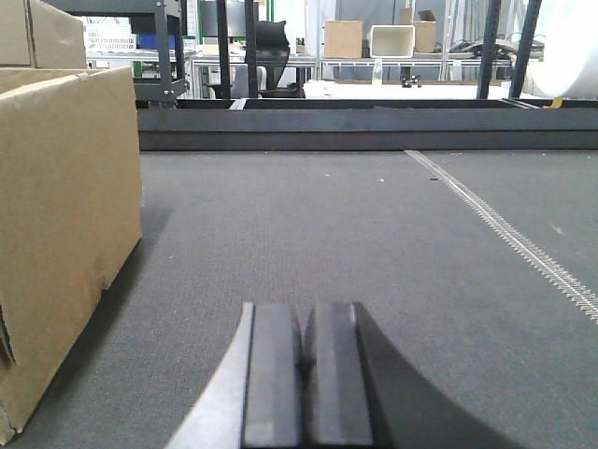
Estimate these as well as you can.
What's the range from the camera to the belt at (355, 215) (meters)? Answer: Around 0.621m
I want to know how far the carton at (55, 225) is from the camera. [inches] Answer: Around 12.4in
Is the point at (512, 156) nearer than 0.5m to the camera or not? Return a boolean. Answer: False
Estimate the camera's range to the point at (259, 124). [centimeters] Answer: Around 92.5cm
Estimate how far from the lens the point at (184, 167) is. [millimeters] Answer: Around 822mm
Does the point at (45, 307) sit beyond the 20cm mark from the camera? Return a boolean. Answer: True
